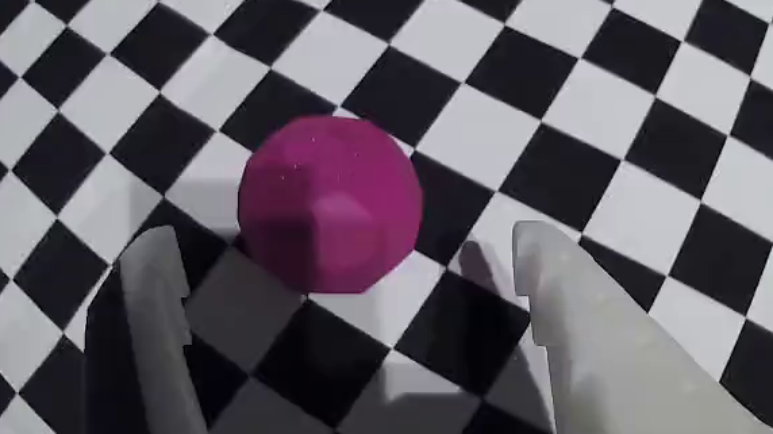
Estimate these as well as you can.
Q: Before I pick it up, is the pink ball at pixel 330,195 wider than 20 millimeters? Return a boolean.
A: true
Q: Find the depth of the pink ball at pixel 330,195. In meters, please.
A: Depth: 0.121 meters.
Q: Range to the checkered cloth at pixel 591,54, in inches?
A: About 6.8 inches.
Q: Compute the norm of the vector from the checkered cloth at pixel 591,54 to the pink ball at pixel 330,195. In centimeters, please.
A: Estimated: 8.0 centimeters.
